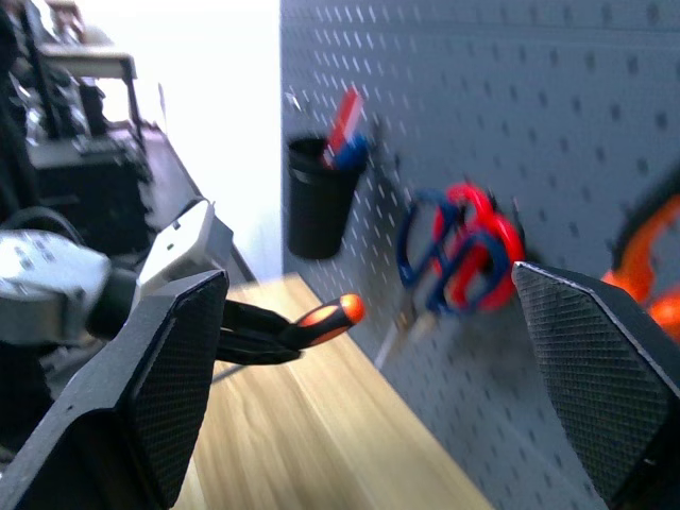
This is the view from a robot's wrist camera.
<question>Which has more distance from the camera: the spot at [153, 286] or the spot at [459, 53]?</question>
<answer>the spot at [459, 53]</answer>
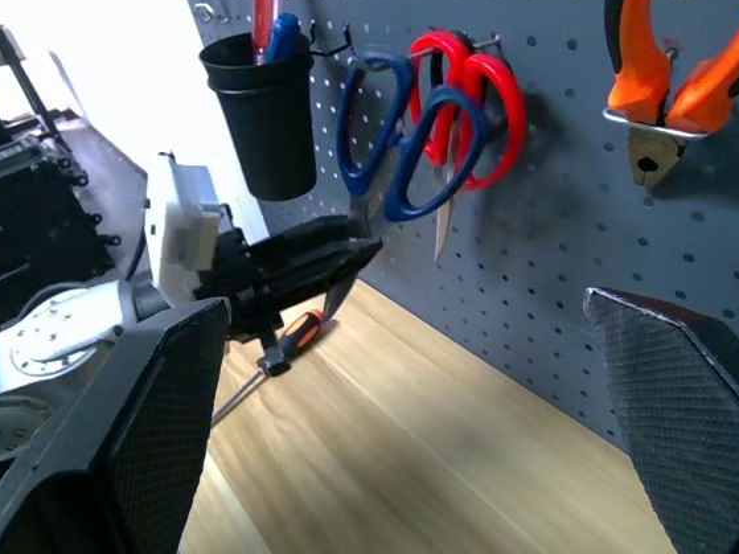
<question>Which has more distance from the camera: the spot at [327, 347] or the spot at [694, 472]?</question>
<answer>the spot at [327, 347]</answer>
